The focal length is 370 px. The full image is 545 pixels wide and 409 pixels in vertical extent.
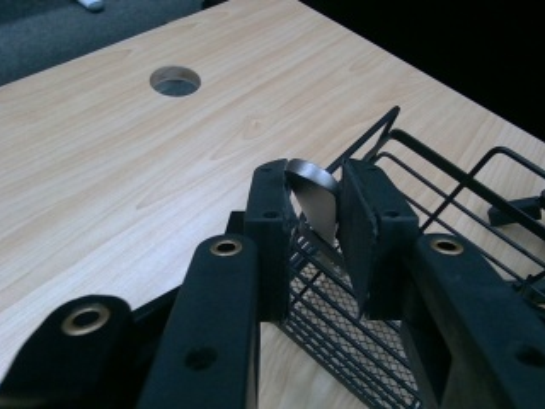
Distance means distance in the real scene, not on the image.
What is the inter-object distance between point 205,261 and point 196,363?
2.2 centimetres

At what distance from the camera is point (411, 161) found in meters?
0.361

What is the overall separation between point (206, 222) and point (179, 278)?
1.93 inches

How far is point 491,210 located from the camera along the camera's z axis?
317 mm

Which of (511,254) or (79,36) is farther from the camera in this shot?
(79,36)

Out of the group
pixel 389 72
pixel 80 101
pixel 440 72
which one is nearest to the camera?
pixel 80 101

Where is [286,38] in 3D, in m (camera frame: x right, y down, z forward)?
(0.018, -0.204, 0.453)

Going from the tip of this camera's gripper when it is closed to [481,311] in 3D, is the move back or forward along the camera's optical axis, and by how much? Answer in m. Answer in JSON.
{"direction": "back", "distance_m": 0.050}

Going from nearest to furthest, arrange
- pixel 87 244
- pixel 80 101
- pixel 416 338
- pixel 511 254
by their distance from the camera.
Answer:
pixel 416 338 → pixel 87 244 → pixel 511 254 → pixel 80 101

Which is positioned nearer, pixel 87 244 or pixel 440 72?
pixel 87 244

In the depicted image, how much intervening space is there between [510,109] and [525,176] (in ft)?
1.951

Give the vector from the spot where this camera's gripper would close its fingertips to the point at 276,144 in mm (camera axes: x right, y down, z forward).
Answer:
(-6, -52, 237)

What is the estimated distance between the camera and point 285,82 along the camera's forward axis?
40.1 centimetres

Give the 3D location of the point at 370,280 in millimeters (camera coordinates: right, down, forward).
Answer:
(23, 18, 86)

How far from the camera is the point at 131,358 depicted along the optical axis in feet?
0.203

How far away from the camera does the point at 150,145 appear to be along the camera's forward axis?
0.323 meters

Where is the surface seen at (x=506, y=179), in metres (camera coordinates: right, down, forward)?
(0.239, -0.025, 0.363)

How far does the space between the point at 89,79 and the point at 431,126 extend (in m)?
0.351

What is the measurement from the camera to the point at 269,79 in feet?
1.313

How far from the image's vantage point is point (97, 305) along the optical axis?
63 mm

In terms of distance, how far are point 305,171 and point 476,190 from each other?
106mm

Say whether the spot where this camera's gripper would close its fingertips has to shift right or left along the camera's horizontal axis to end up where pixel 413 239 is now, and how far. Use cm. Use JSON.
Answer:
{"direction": "right", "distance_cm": 2.1}

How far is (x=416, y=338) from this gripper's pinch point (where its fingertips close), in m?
0.049

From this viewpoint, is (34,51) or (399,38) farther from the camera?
(34,51)

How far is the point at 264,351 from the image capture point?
0.235m

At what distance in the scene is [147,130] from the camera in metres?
0.333

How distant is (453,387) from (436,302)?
14mm
